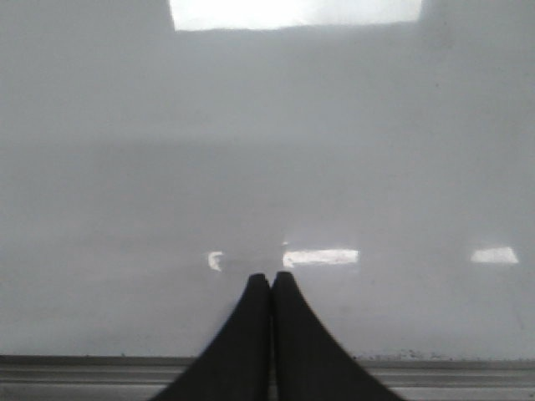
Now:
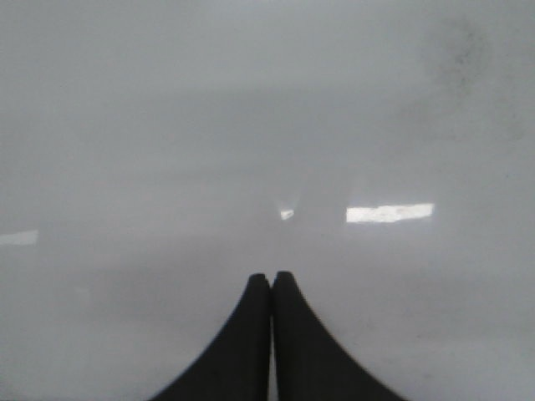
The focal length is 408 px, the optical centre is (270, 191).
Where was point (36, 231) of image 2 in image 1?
out of view
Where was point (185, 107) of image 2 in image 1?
out of view
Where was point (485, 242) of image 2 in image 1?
[410, 168]
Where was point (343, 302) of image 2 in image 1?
[252, 228]
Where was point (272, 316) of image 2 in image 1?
on the gripper
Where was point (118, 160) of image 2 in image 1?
out of view
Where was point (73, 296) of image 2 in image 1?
out of view
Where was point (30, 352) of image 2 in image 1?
out of view
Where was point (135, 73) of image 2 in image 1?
out of view
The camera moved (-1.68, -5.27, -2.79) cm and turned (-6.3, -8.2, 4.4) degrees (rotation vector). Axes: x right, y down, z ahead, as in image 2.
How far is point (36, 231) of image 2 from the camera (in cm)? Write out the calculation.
Match in image 1: out of view, so can't triangulate
Depth ~ 19.5 cm
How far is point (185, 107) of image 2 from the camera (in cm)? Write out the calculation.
Match in image 1: out of view, so can't triangulate
Depth ~ 18.7 cm
